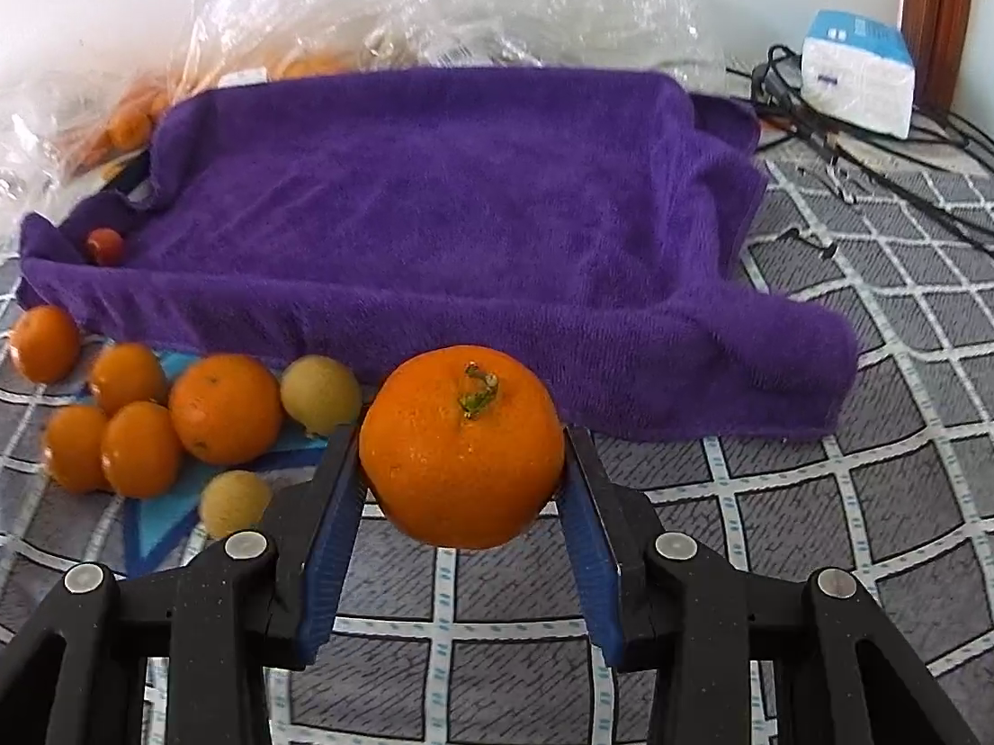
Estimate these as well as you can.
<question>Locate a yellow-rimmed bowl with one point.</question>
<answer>I can't tell, because I don't see any yellow-rimmed bowl.</answer>
